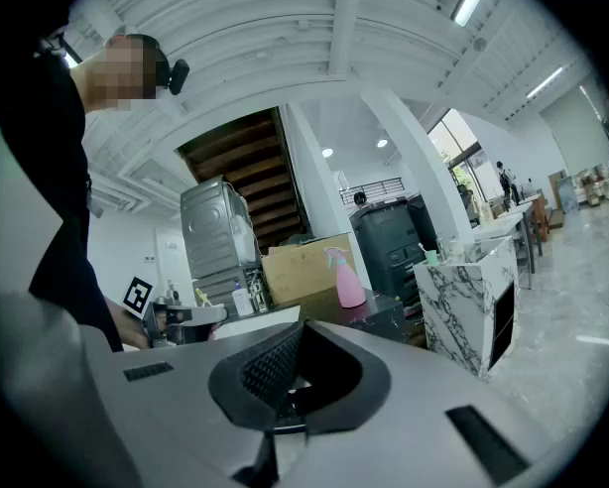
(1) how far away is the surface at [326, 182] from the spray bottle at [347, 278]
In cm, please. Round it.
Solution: 89 cm
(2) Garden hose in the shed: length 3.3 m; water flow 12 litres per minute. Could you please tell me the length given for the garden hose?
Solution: 3.3 m
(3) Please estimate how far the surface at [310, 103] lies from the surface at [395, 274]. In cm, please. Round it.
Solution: 509 cm
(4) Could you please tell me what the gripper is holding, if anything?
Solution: Nothing that can be seen
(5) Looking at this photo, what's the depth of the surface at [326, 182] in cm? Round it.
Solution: 112 cm
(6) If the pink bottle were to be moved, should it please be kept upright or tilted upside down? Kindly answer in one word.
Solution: Upright
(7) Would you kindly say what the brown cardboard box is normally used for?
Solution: Storing or shipping items
